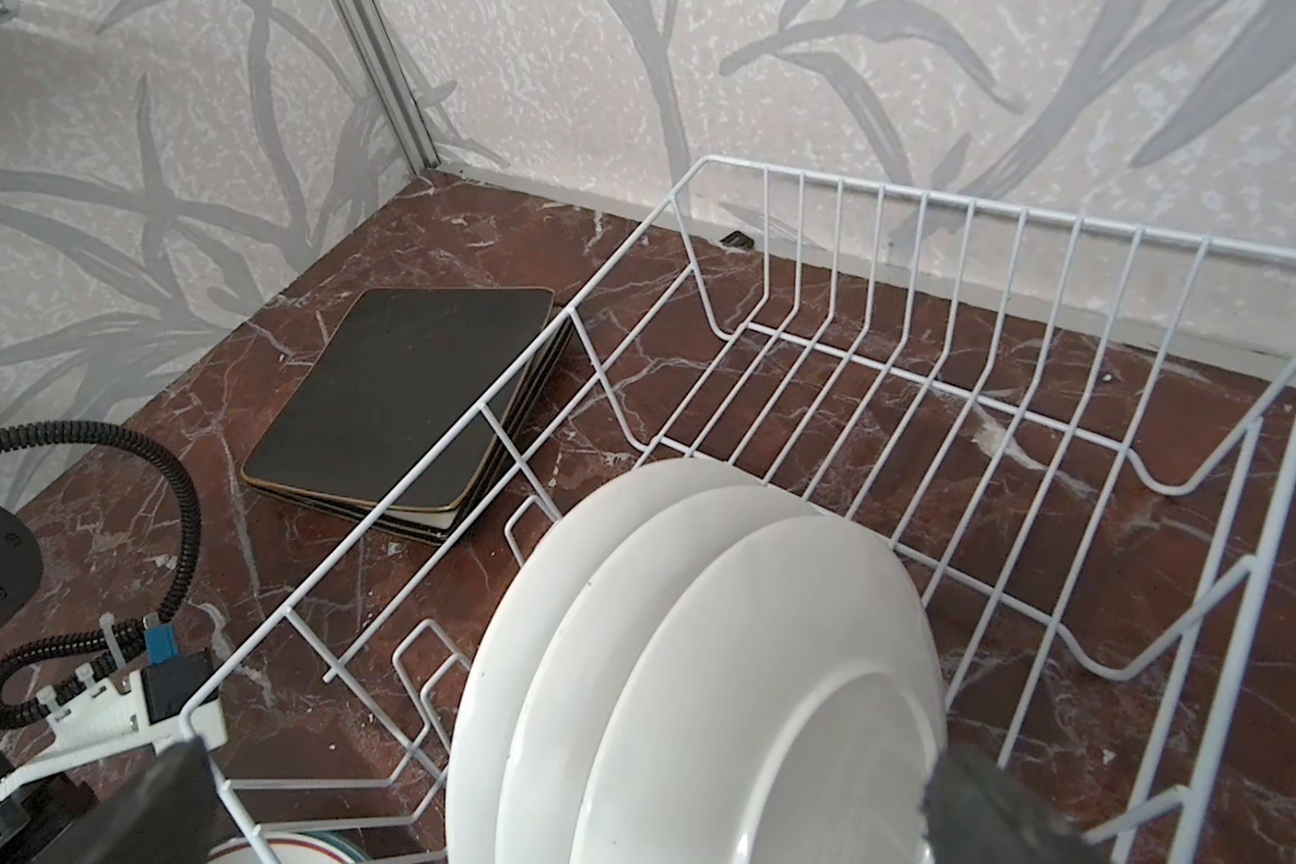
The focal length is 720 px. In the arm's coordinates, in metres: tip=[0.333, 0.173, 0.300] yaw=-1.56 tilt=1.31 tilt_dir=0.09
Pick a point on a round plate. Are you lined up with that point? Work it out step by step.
Round plate: pixel (624, 602)
Spot straight below the gripper: below the image
Gap right in the image ≈ -0.007 m
Gap up in the image ≈ 0.084 m
Image right, in the arm's axes = (cos(yaw), sin(yaw)) = (cos(-1.56), sin(-1.56)) = (0.011, -1.000)
Image up, in the arm's axes = (-sin(yaw), cos(yaw)) = (1.000, 0.011)
Move = gap right × image right + gap up × image up = -0.007 × (0.011, -1.000) + 0.084 × (1.000, 0.011) = (0.084, 0.008) m
Target = tip + move = (0.333, 0.173) + (0.084, 0.008) = (0.417, 0.181) m
Distance to move = √(0.084² + 0.008²) = 0.084 m
Lined up (within 0.02 m)? 0.084 ≥ 0.02, so no
